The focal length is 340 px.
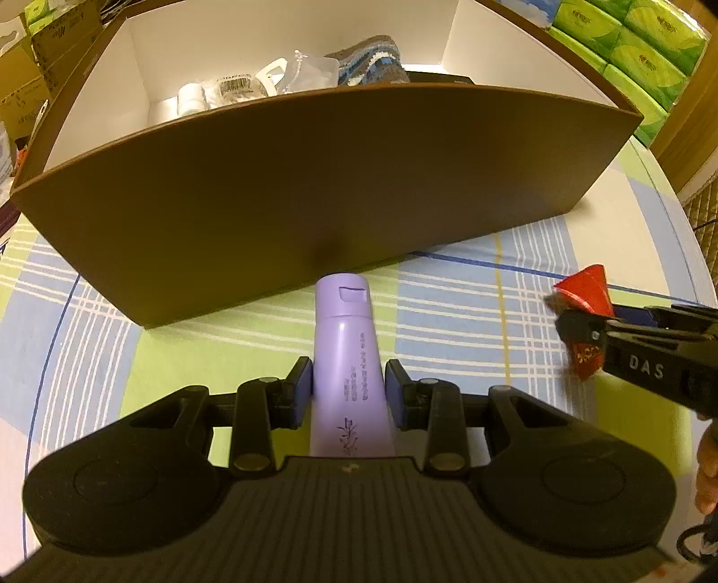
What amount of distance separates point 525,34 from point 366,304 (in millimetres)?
279

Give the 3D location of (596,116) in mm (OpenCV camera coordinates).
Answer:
(135, -93, 129)

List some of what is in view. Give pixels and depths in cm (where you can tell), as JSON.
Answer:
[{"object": "red snack packet", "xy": [583, 292], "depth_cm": 17.3}, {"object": "lilac tube", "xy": [348, 358], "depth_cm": 13.8}, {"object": "clear plastic pack", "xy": [310, 74]}]

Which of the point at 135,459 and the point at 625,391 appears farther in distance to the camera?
the point at 625,391

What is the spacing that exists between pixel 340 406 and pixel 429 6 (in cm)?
37.5

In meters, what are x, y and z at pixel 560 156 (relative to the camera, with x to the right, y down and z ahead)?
(0.122, -0.075, 0.156)

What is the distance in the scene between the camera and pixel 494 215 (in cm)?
19.6

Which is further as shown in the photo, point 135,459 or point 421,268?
point 421,268

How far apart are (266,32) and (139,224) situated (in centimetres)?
25.5

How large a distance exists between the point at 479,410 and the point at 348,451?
0.053 metres

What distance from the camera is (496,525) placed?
0.041 m

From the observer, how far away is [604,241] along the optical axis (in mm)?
235

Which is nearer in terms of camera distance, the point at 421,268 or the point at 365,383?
the point at 365,383

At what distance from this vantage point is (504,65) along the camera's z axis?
0.806 feet

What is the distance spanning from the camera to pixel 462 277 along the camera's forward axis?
0.667 feet

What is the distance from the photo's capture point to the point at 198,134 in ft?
0.266

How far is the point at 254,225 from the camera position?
0.127 metres

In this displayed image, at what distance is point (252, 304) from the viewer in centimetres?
18.1
